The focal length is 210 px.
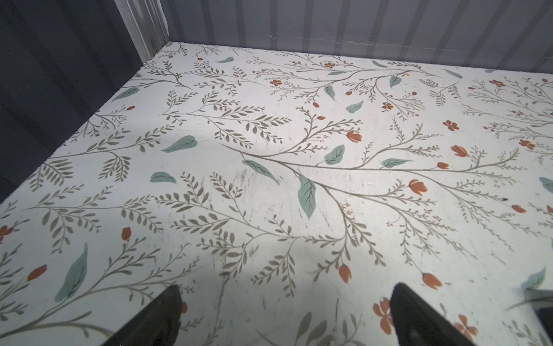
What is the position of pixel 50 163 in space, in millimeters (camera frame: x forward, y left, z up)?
(197, 198, 8)

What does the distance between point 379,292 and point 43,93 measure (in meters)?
0.370

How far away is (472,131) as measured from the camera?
224 mm

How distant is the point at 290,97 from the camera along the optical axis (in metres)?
0.261

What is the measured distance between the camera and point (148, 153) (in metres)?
0.204

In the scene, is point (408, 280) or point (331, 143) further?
point (331, 143)

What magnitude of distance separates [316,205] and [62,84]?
322mm

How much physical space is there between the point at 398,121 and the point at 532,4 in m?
0.291

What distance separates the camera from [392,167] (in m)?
0.193

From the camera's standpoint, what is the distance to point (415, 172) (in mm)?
189

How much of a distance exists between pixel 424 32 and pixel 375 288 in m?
0.390

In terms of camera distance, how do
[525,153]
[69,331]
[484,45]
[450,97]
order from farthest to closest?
[484,45] > [450,97] > [525,153] > [69,331]

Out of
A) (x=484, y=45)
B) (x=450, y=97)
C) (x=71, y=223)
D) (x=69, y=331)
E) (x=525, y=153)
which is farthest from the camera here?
(x=484, y=45)

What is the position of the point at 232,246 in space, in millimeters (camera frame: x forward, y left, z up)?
(150, 30, -48)

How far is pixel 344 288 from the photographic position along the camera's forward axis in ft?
0.436

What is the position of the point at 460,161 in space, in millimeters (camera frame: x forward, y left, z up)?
(198, -180, 10)

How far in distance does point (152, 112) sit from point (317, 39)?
0.944 feet

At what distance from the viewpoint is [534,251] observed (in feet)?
0.476

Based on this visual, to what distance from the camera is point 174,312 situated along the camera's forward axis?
0.297 ft

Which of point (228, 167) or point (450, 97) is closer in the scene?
point (228, 167)

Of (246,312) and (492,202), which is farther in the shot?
(492,202)

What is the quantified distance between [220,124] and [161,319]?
0.593ft

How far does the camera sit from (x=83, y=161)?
0.650 feet
